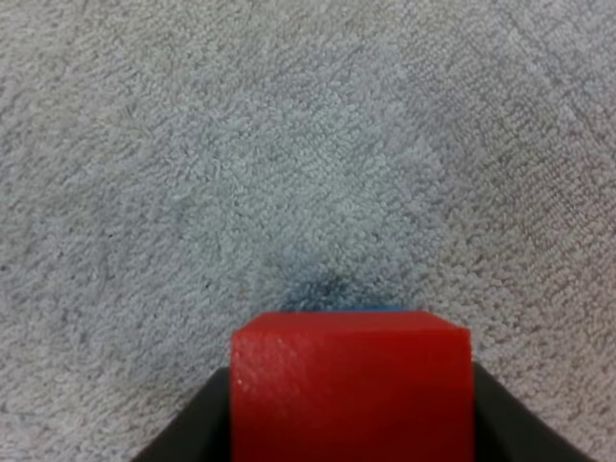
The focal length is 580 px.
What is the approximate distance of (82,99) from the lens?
0.618 feet

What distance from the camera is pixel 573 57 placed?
0.199 m

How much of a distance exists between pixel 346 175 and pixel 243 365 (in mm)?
105

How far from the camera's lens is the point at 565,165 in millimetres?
195

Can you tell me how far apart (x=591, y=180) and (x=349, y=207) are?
0.080 metres

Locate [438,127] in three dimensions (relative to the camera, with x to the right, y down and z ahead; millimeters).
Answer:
(41, -37, 194)

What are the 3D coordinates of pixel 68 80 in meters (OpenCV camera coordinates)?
(-0.079, -0.051, 0.189)

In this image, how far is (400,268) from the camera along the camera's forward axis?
188 millimetres

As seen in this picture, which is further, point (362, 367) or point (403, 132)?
point (403, 132)

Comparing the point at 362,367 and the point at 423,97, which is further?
the point at 423,97

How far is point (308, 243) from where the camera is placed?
7.37 inches

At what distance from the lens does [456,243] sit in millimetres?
190

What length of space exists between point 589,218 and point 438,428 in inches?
4.97

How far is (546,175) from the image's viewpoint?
0.194m

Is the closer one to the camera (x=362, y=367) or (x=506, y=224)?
(x=362, y=367)

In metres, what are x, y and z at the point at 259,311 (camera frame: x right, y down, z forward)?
(-0.017, 0.022, 0.184)

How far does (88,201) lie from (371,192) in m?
0.089

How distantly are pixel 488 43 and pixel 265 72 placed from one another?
0.248 ft

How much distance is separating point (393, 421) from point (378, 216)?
0.102 metres

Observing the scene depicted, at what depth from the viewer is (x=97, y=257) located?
0.601 feet

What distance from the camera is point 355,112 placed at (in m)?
0.193
